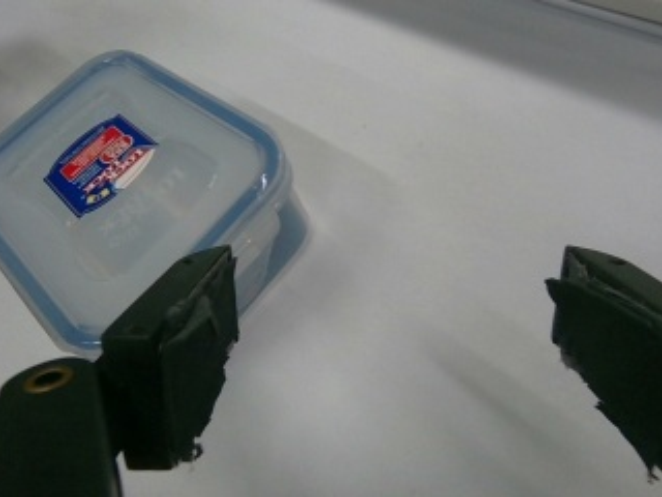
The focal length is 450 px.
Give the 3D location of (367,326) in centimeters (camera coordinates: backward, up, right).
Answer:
(-16.6, -2.9, 1.4)

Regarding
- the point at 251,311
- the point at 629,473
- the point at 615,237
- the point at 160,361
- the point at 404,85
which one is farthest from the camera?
the point at 404,85

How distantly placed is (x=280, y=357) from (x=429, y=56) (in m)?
0.159

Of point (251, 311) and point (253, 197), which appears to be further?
point (251, 311)

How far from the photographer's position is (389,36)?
0.233 m

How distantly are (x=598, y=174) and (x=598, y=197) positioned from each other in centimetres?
1.0

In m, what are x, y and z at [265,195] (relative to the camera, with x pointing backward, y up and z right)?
(-0.143, 0.017, -0.020)

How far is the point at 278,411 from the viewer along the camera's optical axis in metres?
0.161

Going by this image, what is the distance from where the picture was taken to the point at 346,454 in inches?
5.82

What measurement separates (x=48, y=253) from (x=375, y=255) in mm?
114

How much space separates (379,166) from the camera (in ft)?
0.647

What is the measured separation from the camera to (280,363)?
6.63 inches

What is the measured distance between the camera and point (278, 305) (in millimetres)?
180

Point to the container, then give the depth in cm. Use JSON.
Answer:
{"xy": [114, 187], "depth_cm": 15.8}

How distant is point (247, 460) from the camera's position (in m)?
0.156

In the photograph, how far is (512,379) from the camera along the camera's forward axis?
14.4 cm

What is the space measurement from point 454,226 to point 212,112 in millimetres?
100

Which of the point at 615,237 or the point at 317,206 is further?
the point at 317,206
